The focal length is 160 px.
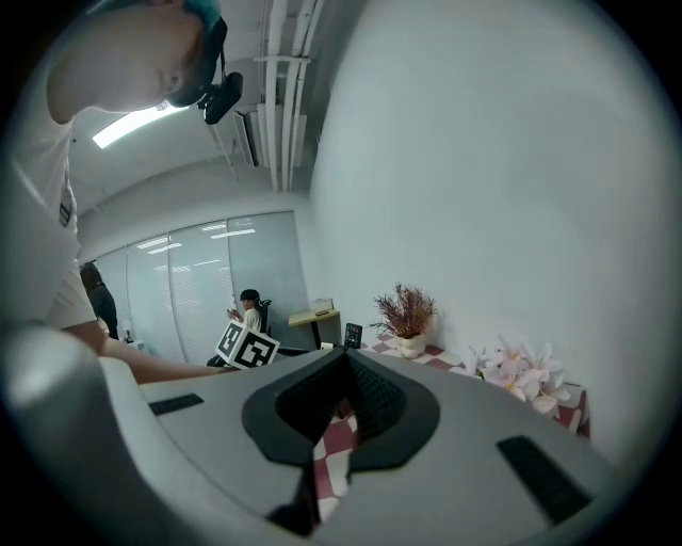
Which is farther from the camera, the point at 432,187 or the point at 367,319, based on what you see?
the point at 367,319

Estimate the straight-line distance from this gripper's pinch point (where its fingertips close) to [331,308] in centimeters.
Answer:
208.3

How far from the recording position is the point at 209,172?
6.733 feet

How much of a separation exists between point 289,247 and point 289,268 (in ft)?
1.025

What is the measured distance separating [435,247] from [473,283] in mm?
166

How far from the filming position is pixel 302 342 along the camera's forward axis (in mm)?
2283

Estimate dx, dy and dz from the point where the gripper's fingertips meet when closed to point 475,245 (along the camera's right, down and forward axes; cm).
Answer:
(34.9, -12.1, 24.7)

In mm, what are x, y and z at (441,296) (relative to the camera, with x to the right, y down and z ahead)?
(323, 85, 493)

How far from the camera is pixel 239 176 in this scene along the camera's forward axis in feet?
7.278

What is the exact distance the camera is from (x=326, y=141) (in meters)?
1.297

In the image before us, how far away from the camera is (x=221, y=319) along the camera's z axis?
1966mm

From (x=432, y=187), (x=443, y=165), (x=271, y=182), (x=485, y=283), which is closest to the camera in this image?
(x=485, y=283)

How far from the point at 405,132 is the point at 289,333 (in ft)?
8.239

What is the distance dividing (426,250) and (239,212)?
2710 mm

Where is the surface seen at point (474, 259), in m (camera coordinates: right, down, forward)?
(0.345, -0.032, 0.363)

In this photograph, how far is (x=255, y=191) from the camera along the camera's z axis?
90.09 inches

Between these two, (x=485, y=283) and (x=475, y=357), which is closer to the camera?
(x=475, y=357)

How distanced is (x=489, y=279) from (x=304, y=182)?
290.1 cm

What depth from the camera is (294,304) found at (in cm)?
231.1

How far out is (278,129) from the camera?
134.2 cm

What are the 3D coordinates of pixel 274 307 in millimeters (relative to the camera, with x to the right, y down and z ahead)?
(-1041, 526, 2216)

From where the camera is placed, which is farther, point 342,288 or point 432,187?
point 342,288

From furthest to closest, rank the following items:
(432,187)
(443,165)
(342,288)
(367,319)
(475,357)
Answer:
(342,288) → (367,319) → (432,187) → (443,165) → (475,357)

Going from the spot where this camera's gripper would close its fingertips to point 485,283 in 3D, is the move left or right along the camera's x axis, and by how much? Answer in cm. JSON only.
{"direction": "right", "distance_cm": 37.2}

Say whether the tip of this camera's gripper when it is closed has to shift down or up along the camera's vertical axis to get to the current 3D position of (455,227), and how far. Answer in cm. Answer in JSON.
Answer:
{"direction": "up", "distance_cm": 17.9}

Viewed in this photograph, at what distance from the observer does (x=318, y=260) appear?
8.101 feet

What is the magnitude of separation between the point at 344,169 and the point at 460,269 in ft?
3.337
